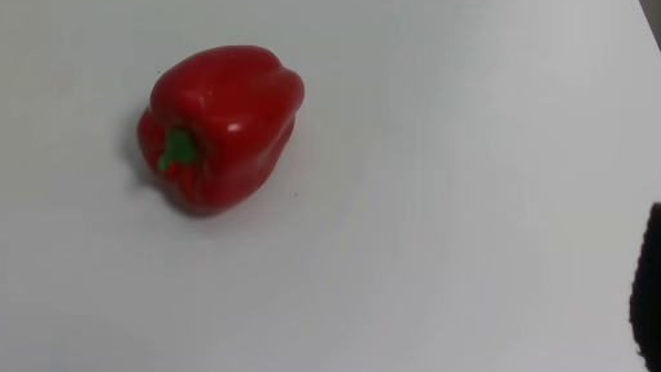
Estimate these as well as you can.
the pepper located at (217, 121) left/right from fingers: 4.2 cm to the left
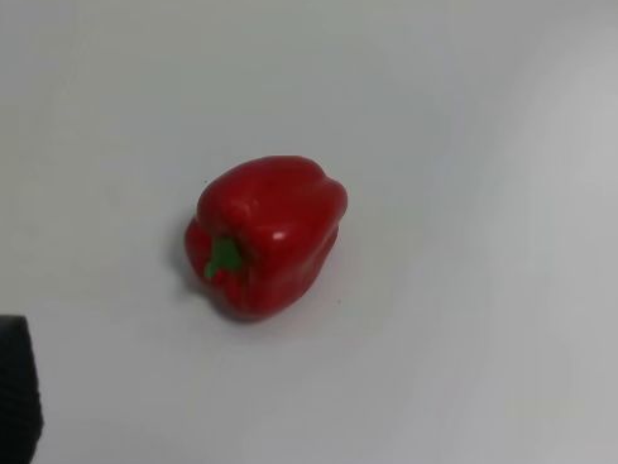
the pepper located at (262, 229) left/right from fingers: 4.2 cm to the left
